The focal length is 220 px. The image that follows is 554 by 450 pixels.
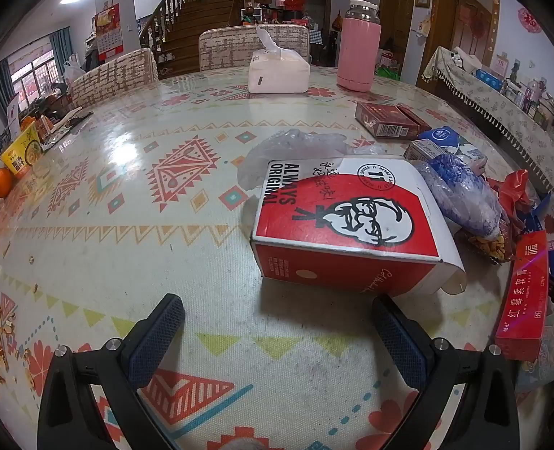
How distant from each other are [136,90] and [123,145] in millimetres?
365

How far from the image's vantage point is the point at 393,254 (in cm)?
7.7

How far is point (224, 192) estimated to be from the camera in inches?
6.57

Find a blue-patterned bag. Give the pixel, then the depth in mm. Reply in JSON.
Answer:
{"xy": [463, 194], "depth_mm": 108}

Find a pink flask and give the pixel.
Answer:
(359, 46)

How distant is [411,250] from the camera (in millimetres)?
76

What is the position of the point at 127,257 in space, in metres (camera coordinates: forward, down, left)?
(0.131, 0.022, 0.106)

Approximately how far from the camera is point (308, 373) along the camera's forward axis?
0.299 ft

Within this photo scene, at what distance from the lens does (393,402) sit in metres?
0.076

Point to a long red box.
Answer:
(525, 298)

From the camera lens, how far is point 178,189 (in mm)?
171

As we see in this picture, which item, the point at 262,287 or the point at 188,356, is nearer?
the point at 188,356

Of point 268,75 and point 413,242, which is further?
point 268,75

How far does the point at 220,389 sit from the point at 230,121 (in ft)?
0.858

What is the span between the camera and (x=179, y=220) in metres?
0.150

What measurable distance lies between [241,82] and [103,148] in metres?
0.271

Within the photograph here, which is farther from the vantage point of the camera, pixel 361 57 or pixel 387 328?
pixel 361 57

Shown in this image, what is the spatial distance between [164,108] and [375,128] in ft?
1.049

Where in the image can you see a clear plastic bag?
(297, 143)

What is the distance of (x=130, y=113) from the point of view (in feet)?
1.017

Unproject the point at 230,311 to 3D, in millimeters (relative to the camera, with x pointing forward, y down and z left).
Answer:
(112, 47, 25)

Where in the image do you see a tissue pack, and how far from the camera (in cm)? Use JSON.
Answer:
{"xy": [279, 73], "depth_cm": 27.6}

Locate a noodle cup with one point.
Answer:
(23,151)
